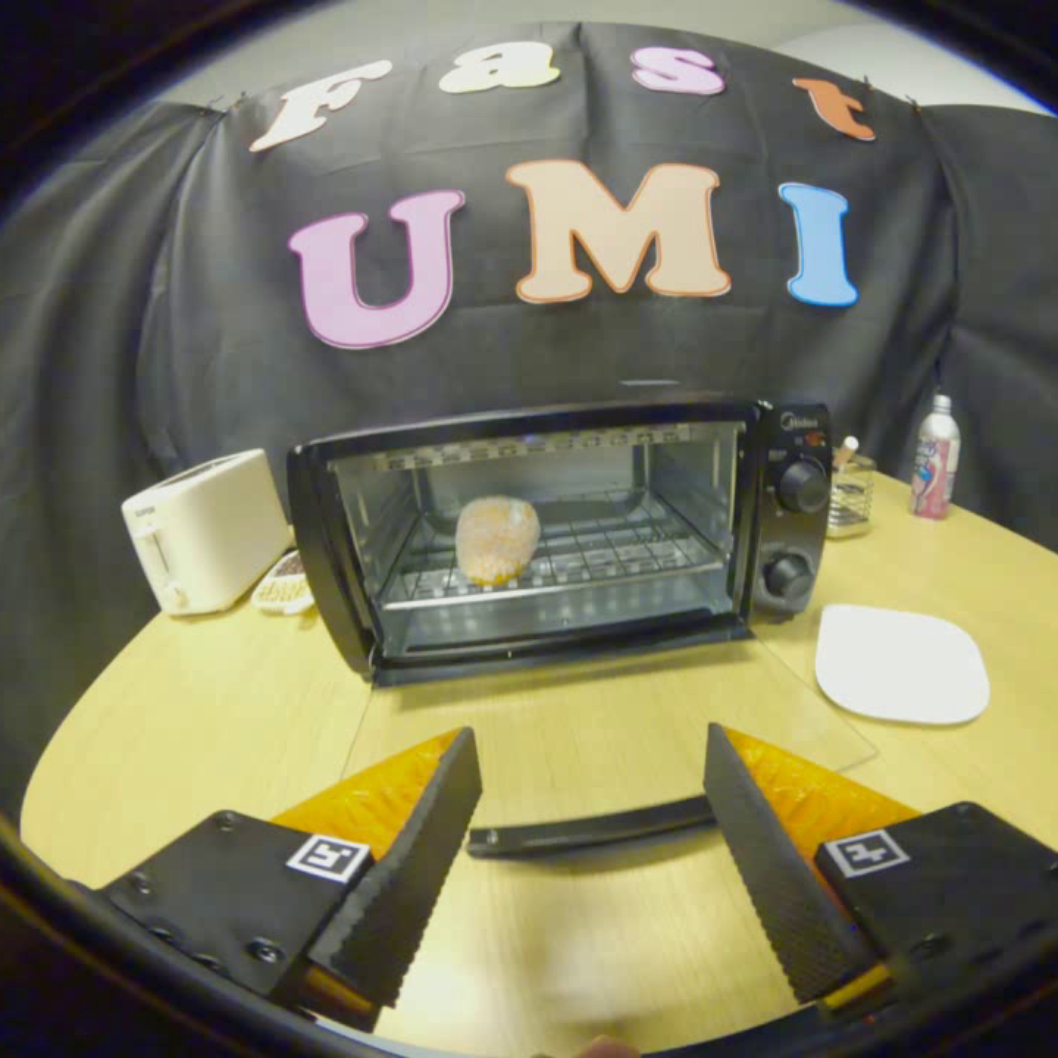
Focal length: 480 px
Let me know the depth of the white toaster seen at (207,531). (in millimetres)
398 millimetres
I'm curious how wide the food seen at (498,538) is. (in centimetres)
5.7 centimetres
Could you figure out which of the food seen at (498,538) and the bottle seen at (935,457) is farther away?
the bottle
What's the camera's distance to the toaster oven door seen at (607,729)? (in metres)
0.286 metres
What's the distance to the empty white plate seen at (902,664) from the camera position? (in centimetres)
30.2 centimetres
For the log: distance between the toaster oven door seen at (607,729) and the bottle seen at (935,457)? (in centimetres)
58.3 centimetres
